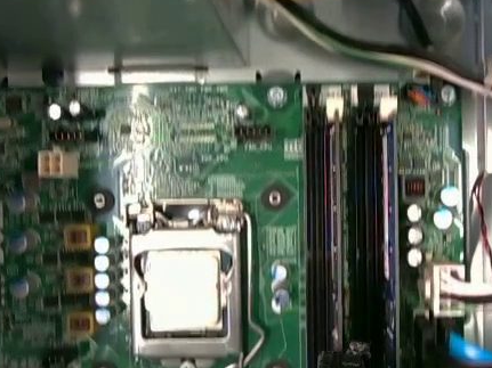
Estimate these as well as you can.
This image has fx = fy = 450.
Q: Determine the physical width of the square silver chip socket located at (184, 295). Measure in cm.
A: 4.5
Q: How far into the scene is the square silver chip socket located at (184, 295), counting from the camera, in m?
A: 0.188
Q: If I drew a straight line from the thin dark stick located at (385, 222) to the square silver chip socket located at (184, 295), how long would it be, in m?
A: 0.088
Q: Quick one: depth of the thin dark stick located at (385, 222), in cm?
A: 17.6
